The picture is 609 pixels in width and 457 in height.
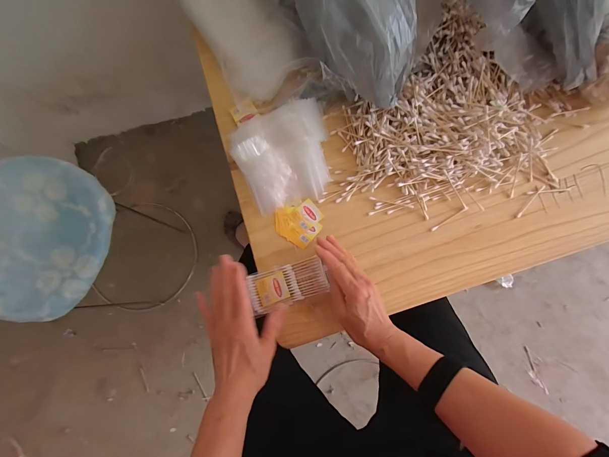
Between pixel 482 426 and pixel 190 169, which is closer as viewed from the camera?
pixel 482 426

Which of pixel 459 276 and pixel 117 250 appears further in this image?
pixel 117 250

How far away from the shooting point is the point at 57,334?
0.850 meters

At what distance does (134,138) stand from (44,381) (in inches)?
30.06

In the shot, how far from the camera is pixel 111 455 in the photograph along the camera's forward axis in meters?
0.823

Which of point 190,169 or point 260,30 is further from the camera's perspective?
point 190,169

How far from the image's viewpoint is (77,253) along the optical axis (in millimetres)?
523

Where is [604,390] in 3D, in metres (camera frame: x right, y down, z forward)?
(0.866, 0.469, 0.851)

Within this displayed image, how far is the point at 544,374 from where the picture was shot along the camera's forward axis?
864mm

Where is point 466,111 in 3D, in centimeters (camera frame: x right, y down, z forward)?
(24.7, -17.8, 44.9)

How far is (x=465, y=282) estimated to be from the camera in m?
0.452

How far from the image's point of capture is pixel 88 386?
843mm

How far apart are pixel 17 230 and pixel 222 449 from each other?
546mm

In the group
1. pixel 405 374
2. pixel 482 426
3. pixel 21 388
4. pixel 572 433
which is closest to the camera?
pixel 572 433

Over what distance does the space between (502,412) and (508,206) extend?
31.6 cm

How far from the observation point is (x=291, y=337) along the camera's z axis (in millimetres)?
429

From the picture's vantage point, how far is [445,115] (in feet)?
1.492

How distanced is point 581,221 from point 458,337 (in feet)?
0.860

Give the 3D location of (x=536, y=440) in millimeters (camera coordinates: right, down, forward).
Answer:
(194, 177, 246)

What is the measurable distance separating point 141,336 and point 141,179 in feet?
1.623

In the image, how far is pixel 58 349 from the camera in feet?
2.772

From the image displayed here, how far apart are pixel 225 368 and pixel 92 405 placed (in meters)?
0.787

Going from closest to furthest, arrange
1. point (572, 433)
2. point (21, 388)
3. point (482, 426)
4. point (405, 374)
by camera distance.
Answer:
point (572, 433) < point (482, 426) < point (405, 374) < point (21, 388)
